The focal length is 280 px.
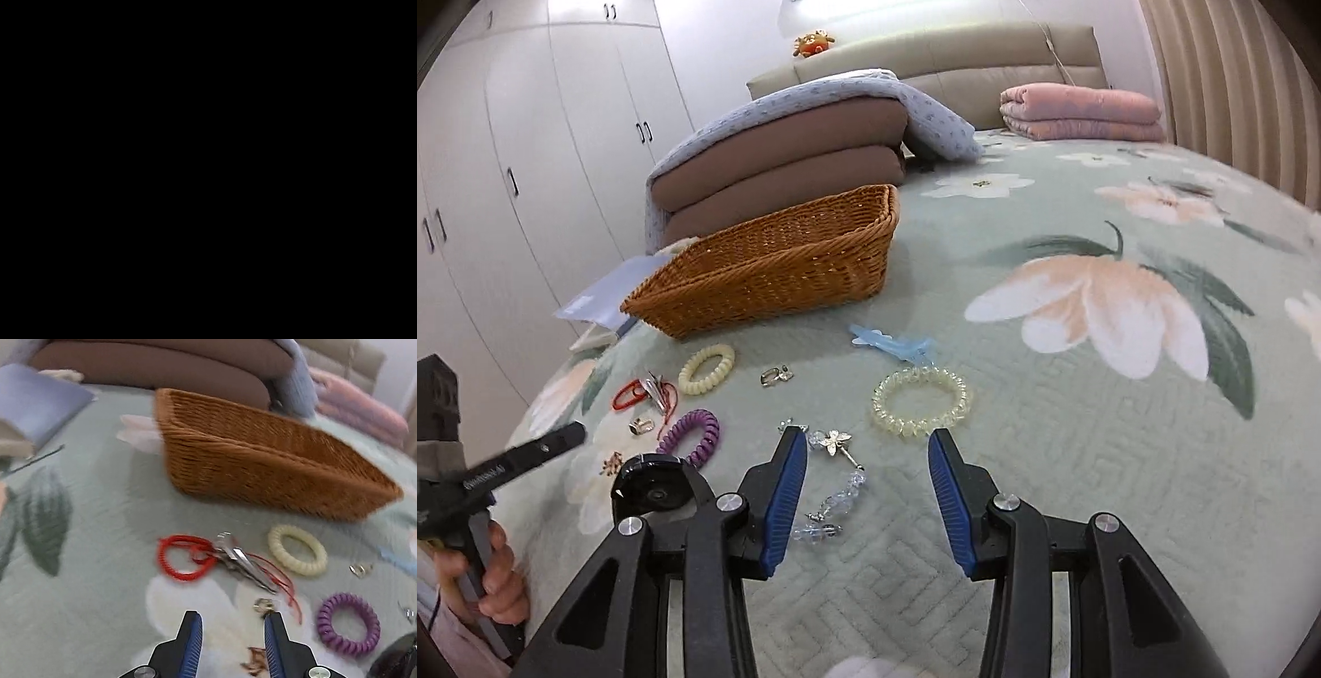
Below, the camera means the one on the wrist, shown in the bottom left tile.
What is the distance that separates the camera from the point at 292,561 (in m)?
0.20

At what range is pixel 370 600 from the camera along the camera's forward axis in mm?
199

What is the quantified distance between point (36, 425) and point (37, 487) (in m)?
0.11

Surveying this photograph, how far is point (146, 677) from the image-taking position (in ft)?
0.24

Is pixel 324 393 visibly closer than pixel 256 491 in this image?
No

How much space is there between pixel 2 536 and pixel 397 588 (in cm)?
34.0

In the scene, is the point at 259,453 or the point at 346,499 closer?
the point at 259,453

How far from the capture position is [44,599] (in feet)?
0.44

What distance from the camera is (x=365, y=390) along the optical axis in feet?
5.72

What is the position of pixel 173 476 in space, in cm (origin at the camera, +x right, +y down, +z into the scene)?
(-3.1, -3.0, 25.2)

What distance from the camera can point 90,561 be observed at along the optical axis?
165mm

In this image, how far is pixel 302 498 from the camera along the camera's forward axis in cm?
26.9

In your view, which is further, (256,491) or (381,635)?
(256,491)

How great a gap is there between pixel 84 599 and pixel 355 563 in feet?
0.76

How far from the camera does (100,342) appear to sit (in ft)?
1.82

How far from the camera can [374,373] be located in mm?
1689

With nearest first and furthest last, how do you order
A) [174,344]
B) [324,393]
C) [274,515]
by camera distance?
1. [274,515]
2. [174,344]
3. [324,393]

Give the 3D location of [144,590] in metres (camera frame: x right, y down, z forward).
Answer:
(-0.038, 0.047, 0.159)

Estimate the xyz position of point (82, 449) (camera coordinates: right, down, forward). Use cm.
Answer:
(-14.0, -6.8, 28.8)

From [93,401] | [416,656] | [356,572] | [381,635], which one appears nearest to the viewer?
[416,656]

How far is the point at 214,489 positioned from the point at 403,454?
1.61 metres

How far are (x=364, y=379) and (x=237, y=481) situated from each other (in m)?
2.06

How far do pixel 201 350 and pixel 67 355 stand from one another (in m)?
0.32
